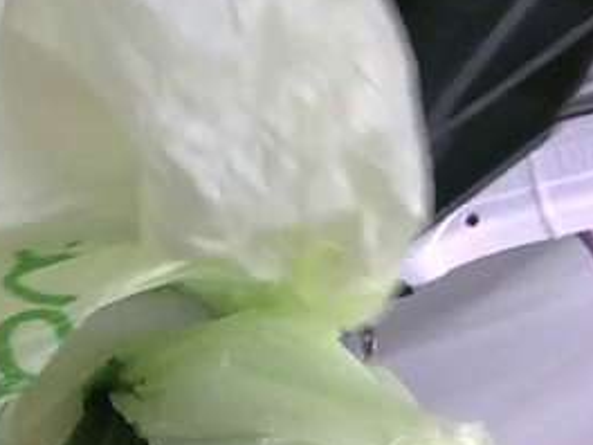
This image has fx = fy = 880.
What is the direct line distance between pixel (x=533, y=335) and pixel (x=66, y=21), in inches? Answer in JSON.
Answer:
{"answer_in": 60.9}
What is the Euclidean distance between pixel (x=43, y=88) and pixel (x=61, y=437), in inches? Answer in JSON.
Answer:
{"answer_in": 1.7}
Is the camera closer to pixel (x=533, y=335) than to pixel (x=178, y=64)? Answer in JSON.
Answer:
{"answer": false}
